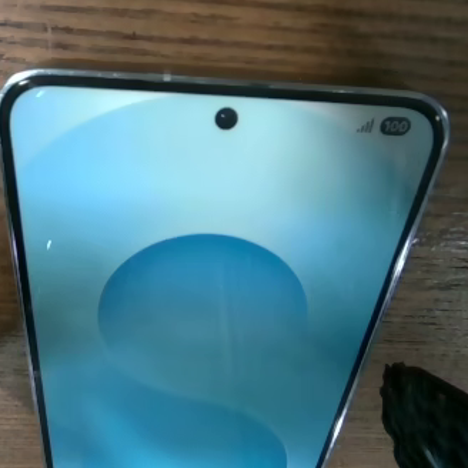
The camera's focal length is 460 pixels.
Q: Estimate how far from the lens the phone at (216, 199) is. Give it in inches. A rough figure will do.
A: around 3 inches
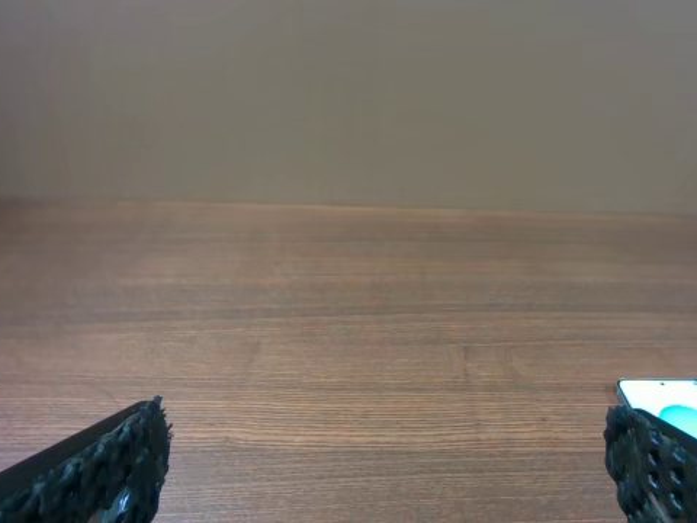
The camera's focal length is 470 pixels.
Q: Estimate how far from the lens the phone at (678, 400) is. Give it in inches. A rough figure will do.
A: around 13 inches
